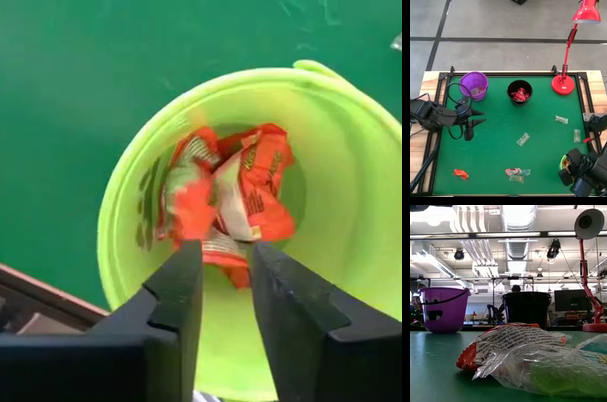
forward gap from the gripper tips along the approach axis to the lime-green plastic cup at (381, 180) (inches) ... 3
the lime-green plastic cup at (381, 180) horizontal side vs hand ... right
